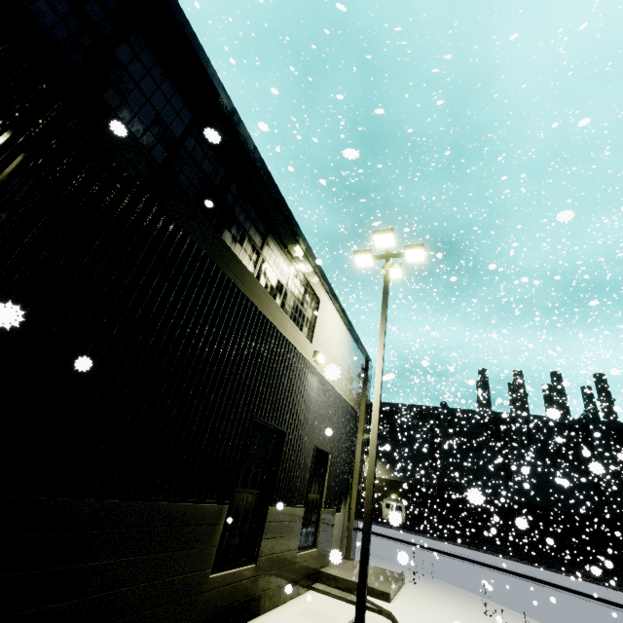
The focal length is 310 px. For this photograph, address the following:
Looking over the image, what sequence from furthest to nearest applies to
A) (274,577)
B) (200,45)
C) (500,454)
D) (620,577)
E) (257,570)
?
1. (500,454)
2. (620,577)
3. (274,577)
4. (257,570)
5. (200,45)

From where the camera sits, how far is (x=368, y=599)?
7.99 m

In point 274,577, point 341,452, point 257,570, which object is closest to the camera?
point 257,570

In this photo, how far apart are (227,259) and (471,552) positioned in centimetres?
2976

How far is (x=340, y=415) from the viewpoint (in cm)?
1099

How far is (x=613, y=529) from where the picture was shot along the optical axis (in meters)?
33.7

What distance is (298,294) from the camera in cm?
853

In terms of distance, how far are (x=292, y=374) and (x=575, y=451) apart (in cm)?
4858

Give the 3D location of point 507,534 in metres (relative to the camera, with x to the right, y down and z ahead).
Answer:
(23.51, 26.78, 37.34)

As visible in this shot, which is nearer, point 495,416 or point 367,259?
point 367,259

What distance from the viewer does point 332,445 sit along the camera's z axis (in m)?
10.2

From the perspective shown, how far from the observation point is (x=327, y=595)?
813cm

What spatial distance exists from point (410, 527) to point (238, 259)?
4069cm

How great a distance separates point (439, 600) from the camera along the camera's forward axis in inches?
364

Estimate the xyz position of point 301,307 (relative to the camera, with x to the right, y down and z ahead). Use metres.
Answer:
(-0.28, -0.12, 8.68)

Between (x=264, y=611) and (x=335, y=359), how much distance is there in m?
6.49

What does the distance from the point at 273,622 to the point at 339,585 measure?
331 cm

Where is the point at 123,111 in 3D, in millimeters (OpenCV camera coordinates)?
(-2418, -2567, 3998)

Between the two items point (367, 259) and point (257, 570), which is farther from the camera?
point (367, 259)

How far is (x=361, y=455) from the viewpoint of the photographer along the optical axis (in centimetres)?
1270

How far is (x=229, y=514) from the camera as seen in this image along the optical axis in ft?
18.5

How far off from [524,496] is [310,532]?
140 feet

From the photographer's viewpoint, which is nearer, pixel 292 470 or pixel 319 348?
pixel 292 470
